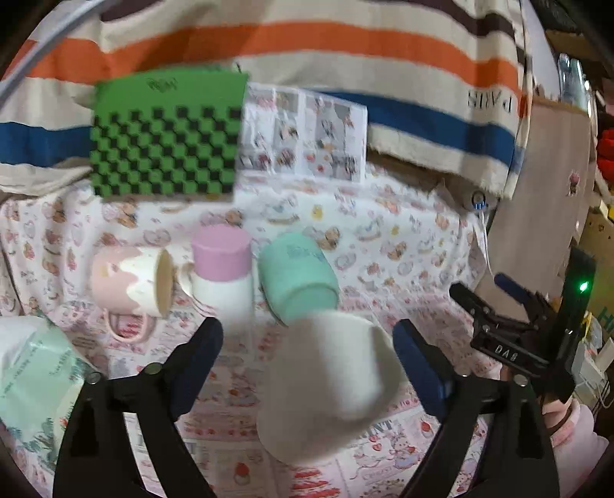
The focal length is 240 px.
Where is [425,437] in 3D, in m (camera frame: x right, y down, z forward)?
(0.117, 0.178, 0.157)

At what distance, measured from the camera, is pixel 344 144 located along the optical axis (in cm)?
38.1

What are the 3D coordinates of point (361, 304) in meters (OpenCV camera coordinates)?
(0.085, 0.075, 0.348)

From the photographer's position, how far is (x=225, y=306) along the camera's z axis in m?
0.224

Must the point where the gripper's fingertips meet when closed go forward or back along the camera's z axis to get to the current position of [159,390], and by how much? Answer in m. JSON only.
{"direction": "back", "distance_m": 0.074}

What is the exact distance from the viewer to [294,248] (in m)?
0.277

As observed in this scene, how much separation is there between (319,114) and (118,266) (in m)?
0.373

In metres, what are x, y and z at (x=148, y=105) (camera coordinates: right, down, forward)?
(-0.153, -0.147, 0.157)

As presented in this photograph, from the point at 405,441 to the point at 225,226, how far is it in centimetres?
29.3

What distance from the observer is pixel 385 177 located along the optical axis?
43.2cm

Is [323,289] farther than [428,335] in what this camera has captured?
No

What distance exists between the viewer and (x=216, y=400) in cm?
17.3

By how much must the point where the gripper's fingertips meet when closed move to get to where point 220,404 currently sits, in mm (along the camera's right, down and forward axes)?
(-76, 98, 41)

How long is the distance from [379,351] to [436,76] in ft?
1.397

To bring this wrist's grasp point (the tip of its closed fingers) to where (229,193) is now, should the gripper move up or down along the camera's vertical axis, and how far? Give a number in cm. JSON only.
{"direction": "up", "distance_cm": 10.2}

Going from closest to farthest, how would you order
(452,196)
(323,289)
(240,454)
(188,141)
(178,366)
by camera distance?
(178,366) < (240,454) < (188,141) < (323,289) < (452,196)

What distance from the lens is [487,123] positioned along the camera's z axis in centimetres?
27.3

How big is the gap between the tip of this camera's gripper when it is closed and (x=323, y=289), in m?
0.124

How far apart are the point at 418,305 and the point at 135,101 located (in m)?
0.486

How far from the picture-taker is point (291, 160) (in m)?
0.352

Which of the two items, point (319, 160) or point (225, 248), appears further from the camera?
point (319, 160)

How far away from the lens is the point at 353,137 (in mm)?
385

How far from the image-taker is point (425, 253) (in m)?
0.397

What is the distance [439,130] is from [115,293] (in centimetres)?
52.9

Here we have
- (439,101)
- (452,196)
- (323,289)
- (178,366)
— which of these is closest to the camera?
(178,366)

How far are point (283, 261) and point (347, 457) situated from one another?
0.212 m
